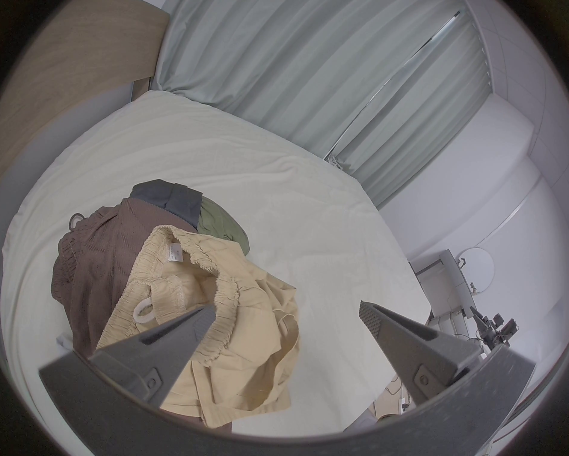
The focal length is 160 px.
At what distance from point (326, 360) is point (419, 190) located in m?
2.362

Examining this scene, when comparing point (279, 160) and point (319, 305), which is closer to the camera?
point (319, 305)

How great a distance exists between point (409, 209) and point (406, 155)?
30.81 inches

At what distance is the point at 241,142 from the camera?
0.646 metres

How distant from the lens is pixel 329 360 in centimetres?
27.6

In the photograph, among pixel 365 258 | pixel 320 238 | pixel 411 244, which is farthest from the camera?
pixel 411 244

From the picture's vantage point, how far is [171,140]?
15.79 inches

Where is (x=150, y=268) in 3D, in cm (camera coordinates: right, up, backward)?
(-17.3, -5.2, -15.9)

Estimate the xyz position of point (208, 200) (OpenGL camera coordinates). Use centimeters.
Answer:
(-17.2, 6.3, -33.1)

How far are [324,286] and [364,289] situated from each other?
205 millimetres

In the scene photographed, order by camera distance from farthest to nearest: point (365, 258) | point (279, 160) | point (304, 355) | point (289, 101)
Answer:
point (289, 101) > point (279, 160) > point (365, 258) > point (304, 355)

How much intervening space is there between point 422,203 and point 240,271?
244.1cm

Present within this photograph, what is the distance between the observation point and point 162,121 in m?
0.430

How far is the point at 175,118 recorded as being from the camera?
1.593 ft

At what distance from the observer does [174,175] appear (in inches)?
13.19

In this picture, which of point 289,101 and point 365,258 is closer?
point 365,258

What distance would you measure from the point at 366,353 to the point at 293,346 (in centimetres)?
31.2

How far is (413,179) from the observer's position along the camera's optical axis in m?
1.689

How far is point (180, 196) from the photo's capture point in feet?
0.870

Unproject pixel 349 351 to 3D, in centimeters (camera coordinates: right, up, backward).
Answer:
(16.6, -31.6, -31.2)

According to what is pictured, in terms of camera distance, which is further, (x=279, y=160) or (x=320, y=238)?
(x=279, y=160)

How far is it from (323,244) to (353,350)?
33.3cm

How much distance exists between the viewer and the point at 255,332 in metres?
0.144
